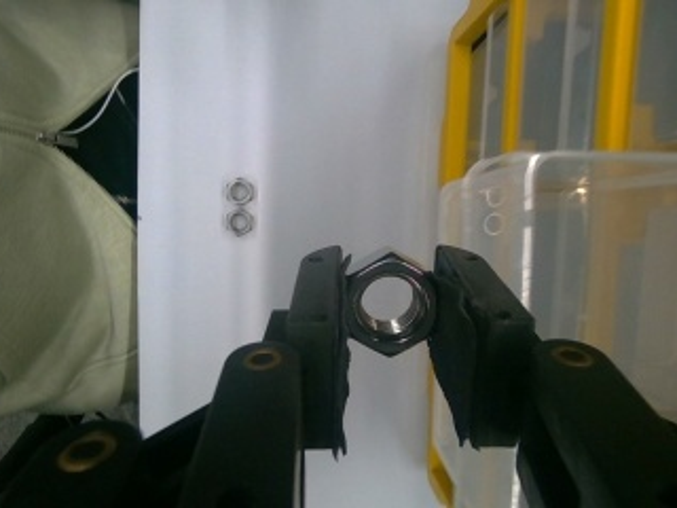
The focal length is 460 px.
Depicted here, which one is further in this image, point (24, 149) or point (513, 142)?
point (24, 149)

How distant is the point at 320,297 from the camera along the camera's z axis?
3.28 inches

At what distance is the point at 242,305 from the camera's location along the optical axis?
1.303ft

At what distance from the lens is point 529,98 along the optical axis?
27.0 centimetres

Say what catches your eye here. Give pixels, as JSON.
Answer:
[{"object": "steel hex nut", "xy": [388, 310]}]

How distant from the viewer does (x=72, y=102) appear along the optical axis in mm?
389

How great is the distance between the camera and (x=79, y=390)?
1.568ft

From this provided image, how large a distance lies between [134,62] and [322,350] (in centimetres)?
42.3

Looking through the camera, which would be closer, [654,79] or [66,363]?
[654,79]

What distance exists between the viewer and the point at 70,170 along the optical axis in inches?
14.74

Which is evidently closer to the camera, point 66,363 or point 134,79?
point 134,79

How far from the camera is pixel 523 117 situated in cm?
27.5

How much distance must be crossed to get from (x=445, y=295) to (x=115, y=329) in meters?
0.422

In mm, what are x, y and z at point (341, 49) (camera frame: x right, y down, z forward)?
(3, -172, 386)

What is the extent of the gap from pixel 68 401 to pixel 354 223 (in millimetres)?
358

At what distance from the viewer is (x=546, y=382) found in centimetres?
6.5

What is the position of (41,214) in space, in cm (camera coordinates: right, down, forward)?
(-23.1, -3.0, 36.1)

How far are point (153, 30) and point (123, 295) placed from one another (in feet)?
0.739
